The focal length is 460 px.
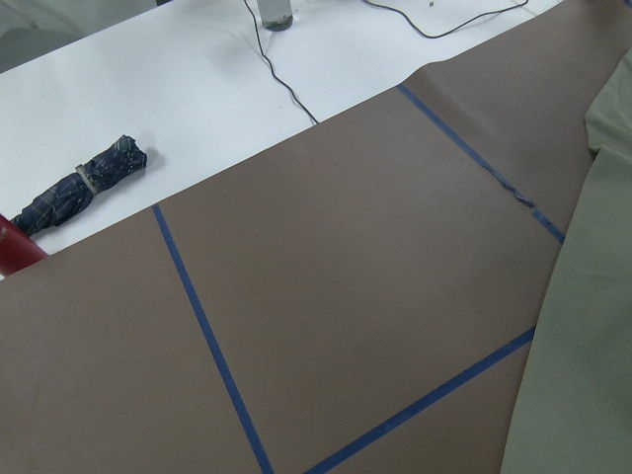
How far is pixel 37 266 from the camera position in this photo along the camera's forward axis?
0.60 metres

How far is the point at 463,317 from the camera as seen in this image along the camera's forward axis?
49.0cm

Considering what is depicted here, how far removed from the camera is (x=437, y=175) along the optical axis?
1.958 ft

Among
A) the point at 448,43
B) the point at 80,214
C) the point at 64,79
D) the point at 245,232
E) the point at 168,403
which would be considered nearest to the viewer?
the point at 168,403

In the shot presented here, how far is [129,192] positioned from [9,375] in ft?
1.19

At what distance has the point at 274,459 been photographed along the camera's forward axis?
438 millimetres

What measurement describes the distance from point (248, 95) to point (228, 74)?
0.08m

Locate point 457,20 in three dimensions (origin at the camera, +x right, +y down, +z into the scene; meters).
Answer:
(0.289, -0.449, 0.939)

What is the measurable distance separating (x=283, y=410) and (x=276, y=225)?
228 mm

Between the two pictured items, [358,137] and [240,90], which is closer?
[358,137]

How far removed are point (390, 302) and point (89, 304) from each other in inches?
14.22

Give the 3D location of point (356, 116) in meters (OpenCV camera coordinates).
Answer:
(0.059, -0.182, 0.675)

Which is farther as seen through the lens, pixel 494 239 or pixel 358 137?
pixel 358 137

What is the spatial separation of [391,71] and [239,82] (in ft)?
0.98

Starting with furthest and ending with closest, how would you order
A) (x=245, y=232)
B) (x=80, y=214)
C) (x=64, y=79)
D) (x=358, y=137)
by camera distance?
(x=64, y=79), (x=80, y=214), (x=358, y=137), (x=245, y=232)

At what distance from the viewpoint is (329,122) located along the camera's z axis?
67.5 cm

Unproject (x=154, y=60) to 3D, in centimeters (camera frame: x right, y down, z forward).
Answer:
(-35.0, -38.7, 99.2)

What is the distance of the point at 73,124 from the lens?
2.978ft

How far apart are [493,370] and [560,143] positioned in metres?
0.33

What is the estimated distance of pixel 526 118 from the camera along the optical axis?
63.1 cm

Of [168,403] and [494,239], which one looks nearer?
[168,403]

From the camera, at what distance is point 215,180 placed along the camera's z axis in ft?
2.10

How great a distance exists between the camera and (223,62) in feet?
3.14
